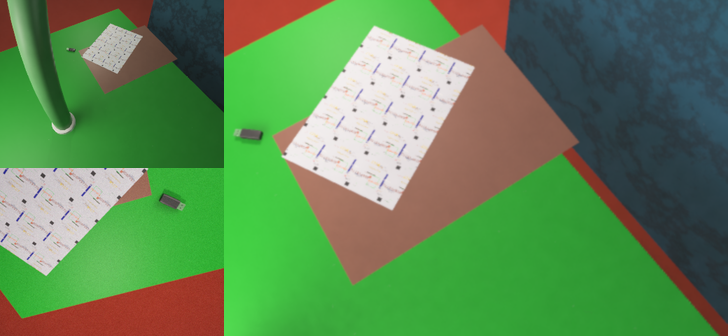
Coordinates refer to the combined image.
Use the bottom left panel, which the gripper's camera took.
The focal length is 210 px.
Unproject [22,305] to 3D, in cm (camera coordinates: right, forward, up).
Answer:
(-21.1, 49.8, -12.6)

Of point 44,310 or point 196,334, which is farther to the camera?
point 196,334

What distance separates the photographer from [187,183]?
35.7 centimetres

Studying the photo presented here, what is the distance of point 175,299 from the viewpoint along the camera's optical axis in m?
1.30

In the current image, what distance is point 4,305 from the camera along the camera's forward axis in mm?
1337

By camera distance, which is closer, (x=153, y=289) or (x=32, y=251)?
(x=32, y=251)

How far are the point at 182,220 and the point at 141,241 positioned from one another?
0.09 m

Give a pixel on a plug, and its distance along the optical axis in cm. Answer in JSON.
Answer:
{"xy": [171, 202], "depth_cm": 36.4}

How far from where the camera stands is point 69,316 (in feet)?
4.54

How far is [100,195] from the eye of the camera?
368 mm

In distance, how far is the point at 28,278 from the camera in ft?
1.51

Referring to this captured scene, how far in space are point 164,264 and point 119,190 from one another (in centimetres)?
17.9

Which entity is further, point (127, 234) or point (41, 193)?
point (127, 234)

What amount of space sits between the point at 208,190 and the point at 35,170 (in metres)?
0.29

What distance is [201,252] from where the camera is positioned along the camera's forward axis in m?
0.42

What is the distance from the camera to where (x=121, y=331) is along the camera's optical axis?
144.5 centimetres

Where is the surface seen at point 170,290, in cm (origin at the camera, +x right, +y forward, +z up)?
(35.1, 126.4, -22.7)

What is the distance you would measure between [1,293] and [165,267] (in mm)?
1181
